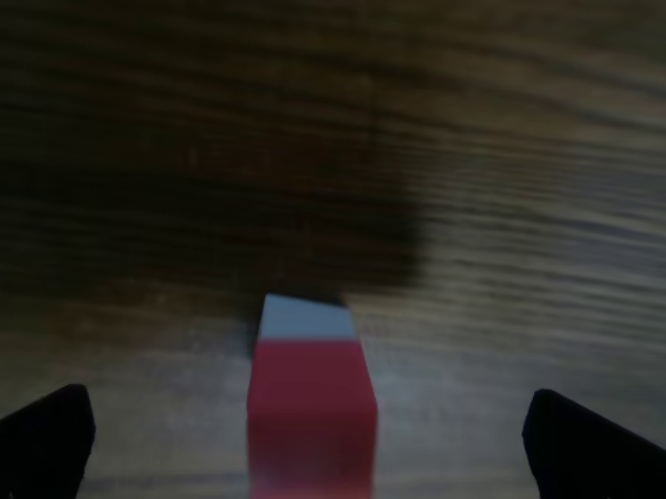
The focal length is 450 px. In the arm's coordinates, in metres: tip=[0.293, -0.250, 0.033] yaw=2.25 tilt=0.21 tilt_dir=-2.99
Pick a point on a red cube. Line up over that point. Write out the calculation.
Red cube: at (312, 395)
Going straight down, the gripper lands at: (303, 416)
Offset right in the picture ≈ 0.002 m
Offset up in the picture ≈ 0.010 m
Picture right, in the arm's axes = (cos(yaw), sin(yaw)) = (cos(2.25), sin(2.25)) = (-0.628, 0.778)
Picture up, in the arm's axes = (-sin(yaw), cos(yaw)) = (-0.778, -0.628)
Move = offset right × picture right + offset up × picture up = 0.002 × (-0.628, 0.778) + 0.010 × (-0.778, -0.628) = (-0.009, -0.005) m
Goal = tip + move = (0.293, -0.250) + (-0.009, -0.005) = (0.284, -0.255) m
Length of the move = √((-0.009)² + (-0.005)²) = 0.010 m
Lined up already (within 0.02 m)? 0.010 < 0.02, so yes
